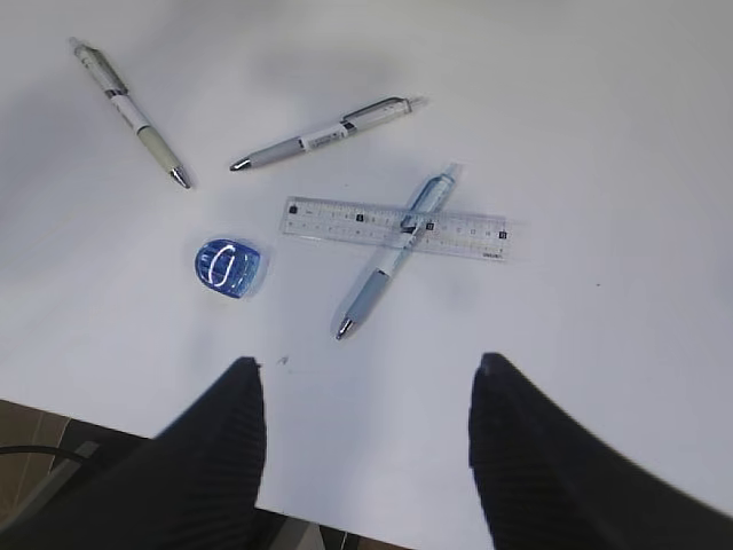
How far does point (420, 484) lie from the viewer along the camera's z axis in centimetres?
37.5

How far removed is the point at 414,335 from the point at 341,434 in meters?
0.083

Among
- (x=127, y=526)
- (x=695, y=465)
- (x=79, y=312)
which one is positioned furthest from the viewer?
(x=79, y=312)

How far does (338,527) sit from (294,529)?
524 millimetres

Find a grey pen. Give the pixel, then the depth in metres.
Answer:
[320,134], 0.404 metres

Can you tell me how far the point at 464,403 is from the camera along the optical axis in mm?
381

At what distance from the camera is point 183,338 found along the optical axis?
397mm

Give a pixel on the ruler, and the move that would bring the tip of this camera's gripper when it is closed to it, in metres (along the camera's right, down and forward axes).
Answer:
[396,227], offset (0.021, -0.044, 0.274)

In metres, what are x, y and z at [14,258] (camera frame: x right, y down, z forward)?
(-0.258, 0.003, 0.413)

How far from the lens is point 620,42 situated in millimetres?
413

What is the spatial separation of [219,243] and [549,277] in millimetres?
229

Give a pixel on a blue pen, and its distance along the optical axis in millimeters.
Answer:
[396, 252], 390 millimeters

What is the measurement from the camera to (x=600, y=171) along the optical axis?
400 mm

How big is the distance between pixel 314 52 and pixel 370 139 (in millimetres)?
80

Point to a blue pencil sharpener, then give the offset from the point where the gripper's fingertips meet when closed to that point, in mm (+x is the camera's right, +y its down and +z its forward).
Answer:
(231,268), offset (-92, -15, 264)

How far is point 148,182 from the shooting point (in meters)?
0.415

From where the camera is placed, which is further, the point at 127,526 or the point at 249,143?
the point at 249,143

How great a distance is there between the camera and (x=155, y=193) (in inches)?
16.28

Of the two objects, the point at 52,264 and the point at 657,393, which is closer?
the point at 657,393

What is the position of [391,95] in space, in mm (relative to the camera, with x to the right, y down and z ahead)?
(17, -117, 416)

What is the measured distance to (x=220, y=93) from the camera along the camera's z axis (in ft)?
1.386

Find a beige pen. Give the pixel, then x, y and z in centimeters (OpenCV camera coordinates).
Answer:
[128, 111], at (-17.6, -10.4, 41.4)
